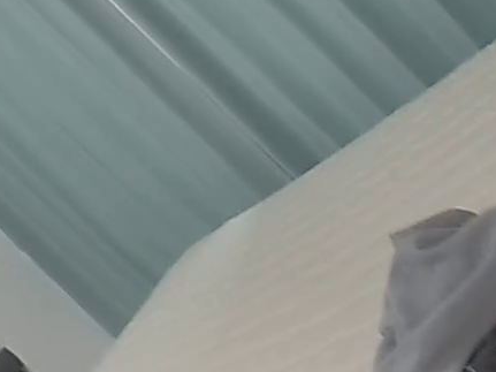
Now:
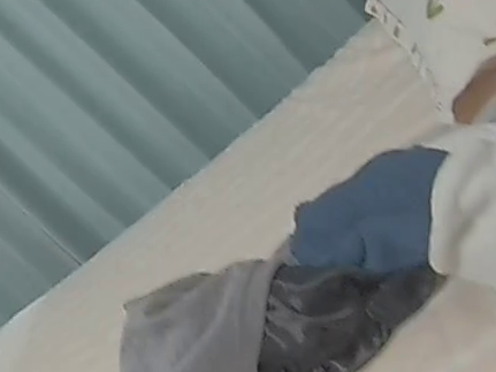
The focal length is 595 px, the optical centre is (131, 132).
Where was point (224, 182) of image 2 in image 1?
[450, 111]
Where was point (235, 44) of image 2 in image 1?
out of view
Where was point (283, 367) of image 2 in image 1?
out of view
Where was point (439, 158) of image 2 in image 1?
out of view
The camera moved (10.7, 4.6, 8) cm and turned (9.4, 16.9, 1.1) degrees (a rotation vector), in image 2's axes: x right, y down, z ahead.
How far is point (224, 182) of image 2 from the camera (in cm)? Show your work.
Same point in image 1: (450, 111)
Lens distortion: too large to triangulate
Depth by eye: about 115.3 cm
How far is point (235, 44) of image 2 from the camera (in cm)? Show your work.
Same point in image 1: out of view, so can't triangulate
Depth by eye: about 160.7 cm
